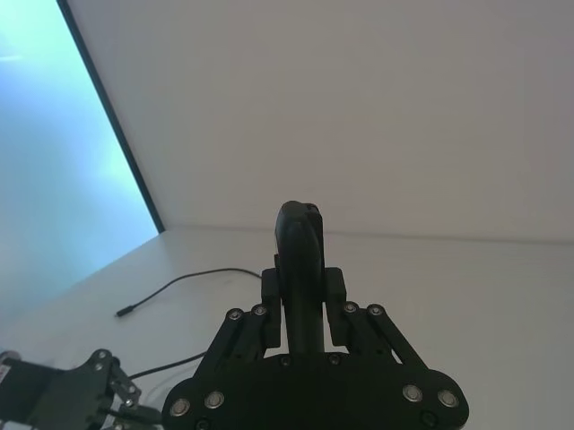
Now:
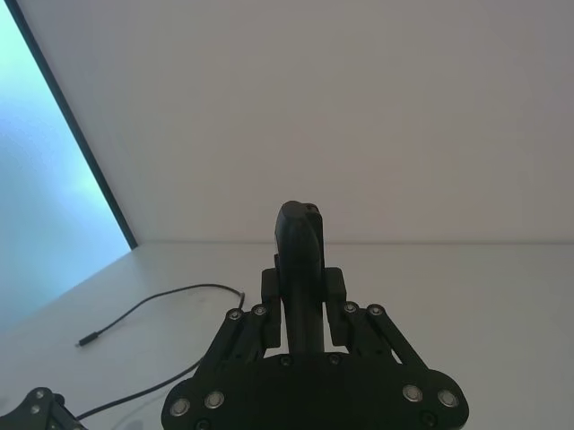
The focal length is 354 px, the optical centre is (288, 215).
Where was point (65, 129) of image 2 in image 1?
[102, 116]
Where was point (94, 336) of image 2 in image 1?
[130, 309]
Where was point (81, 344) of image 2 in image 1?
[118, 315]
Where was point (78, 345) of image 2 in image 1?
[116, 315]
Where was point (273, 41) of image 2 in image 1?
[306, 41]
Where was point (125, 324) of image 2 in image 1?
[156, 301]
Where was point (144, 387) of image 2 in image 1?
[177, 357]
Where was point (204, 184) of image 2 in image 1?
[231, 174]
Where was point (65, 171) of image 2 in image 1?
[100, 156]
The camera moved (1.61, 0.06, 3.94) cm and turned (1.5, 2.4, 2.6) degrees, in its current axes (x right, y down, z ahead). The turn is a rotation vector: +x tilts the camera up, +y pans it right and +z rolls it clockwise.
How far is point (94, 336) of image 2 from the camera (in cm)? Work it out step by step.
Match in image 1: (130, 309)
Lens distortion: small
Corrected for the turn = (130, 309) rotated by (-1.5, -2.4, -2.6) degrees = (115, 329)
Parallax in x = 115 - 94 = 21 px
Pixels from centre = 115 - 288 = -173 px
Depth = (focal length * move right - pixels from centre * move ahead) / parallax = (354 * 1.61 - (-173) * 3.94) / 21 = (569.94 - (-681.62)) / 21 = 1251.56 / 21 = 59.6 cm
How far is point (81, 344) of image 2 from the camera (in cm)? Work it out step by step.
Match in image 1: (118, 315)
Lens distortion: small
Corrected for the turn = (118, 315) rotated by (-1.5, -2.4, -2.6) degrees = (103, 336)
Parallax in x = 103 - 81 = 22 px
Pixels from centre = 103 - 288 = -185 px
Depth = (focal length * move right - pixels from centre * move ahead) / parallax = (354 * 1.61 - (-185) * 3.94) / 22 = (569.94 - (-728.9)) / 22 = 1298.84 / 22 = 59.0 cm
